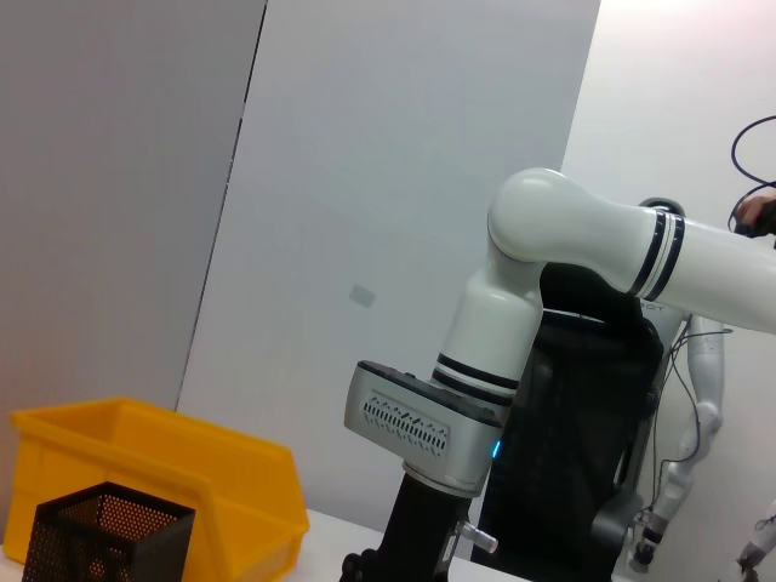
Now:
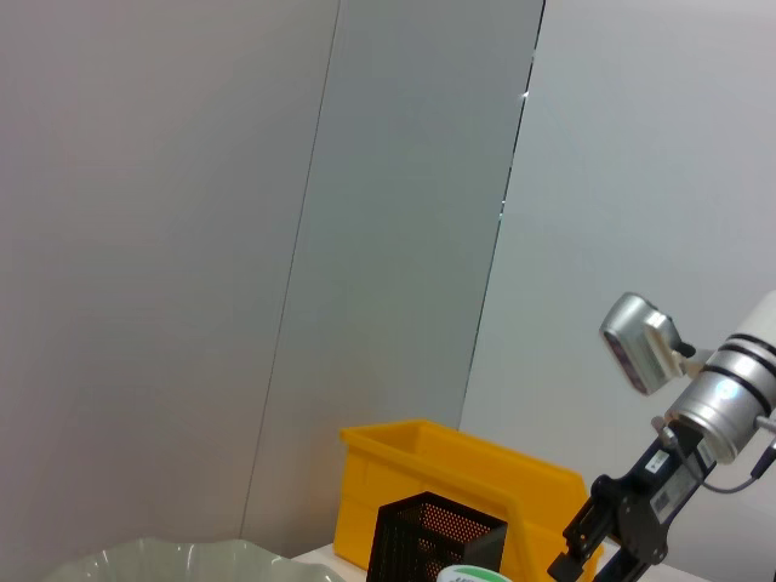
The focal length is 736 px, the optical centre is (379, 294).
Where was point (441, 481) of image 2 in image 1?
[127, 468]
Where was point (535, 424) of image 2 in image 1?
[259, 396]
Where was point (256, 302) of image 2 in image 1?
out of view
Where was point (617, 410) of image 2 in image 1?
[340, 379]
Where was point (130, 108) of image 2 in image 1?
out of view
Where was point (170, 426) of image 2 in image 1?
out of view
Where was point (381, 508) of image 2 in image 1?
[39, 507]
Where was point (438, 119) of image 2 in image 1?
[148, 59]
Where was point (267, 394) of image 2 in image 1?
out of view
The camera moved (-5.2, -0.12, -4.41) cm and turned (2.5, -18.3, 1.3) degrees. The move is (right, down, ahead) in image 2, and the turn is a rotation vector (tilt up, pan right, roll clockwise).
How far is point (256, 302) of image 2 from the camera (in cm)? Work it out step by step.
Match in image 1: out of view, so can't triangulate
Estimated depth ≈ 61.8 cm
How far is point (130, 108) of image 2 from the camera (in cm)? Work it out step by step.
Match in image 1: out of view, so can't triangulate
Estimated depth ≈ 48.6 cm
